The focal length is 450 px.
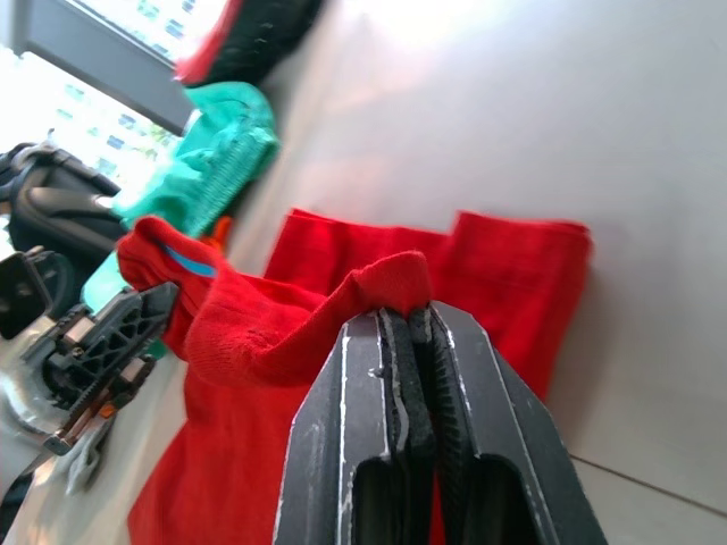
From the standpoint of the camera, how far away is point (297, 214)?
25.4 centimetres

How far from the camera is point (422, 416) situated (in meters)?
0.06

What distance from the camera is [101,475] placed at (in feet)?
1.29

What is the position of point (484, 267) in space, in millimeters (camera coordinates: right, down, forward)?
(39, -1, 143)

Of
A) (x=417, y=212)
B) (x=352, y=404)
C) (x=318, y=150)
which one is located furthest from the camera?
(x=318, y=150)

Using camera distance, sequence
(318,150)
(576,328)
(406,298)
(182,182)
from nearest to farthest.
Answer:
1. (406,298)
2. (576,328)
3. (318,150)
4. (182,182)

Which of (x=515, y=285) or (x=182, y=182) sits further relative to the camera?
(x=182, y=182)

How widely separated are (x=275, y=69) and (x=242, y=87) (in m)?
0.06

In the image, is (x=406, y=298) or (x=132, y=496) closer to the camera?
(x=406, y=298)

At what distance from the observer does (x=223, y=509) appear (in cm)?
21.3

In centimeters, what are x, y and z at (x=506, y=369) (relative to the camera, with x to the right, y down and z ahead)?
(2.2, 1.5, 6.9)

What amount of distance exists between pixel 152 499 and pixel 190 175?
26.4cm

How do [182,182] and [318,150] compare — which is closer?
[318,150]

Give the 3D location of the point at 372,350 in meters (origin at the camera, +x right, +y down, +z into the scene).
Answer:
(0.001, 0.013, 0.072)

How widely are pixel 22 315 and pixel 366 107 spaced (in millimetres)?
240

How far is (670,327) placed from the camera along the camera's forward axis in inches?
4.17

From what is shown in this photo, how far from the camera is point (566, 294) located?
0.12m

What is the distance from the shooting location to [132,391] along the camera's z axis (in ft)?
0.88

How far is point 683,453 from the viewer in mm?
95

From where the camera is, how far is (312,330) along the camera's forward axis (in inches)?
4.02

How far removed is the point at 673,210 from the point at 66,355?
28.7 centimetres

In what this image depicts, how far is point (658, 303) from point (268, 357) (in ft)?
0.32

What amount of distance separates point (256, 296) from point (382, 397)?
128mm
